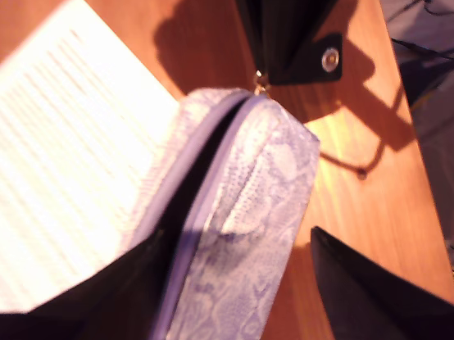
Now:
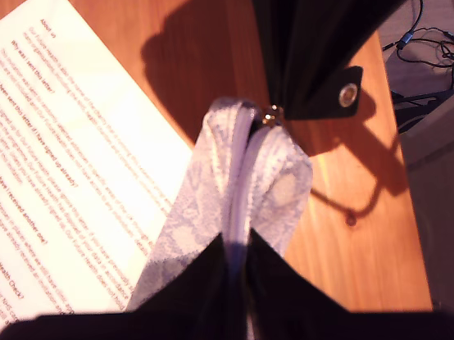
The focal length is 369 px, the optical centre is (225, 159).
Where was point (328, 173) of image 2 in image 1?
[337, 133]
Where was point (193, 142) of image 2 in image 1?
hidden
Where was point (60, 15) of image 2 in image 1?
[80, 15]
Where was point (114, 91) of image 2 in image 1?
[134, 78]
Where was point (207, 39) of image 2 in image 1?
[214, 20]
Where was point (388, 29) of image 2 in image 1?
out of view
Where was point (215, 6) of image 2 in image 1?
out of view
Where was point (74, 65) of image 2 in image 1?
[97, 59]
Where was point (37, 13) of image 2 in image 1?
[60, 16]
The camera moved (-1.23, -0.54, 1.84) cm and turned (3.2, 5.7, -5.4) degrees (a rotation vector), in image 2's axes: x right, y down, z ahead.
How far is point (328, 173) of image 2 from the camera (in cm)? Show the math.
Same point in image 1: (337, 133)
Lens distortion: small
With the camera's turn undone = (337, 133) rotated by (-3.2, -5.7, 5.4) degrees = (299, 163)
Shift in x = 299 - 328 = -29 px
Pixels from centre = 299 - 225 = 74 px
Depth = (focal length * move right - pixels from centre * move ahead) / shift = (369 * (-1.23) - 74 * 1.84) / (-29) = (-453.87 - 136.16) / (-29) = -590.03 / (-29) = 20.3 cm
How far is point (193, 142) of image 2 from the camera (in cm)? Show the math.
Same point in image 1: hidden, so can't triangulate
Depth by eye ~ 20.7 cm
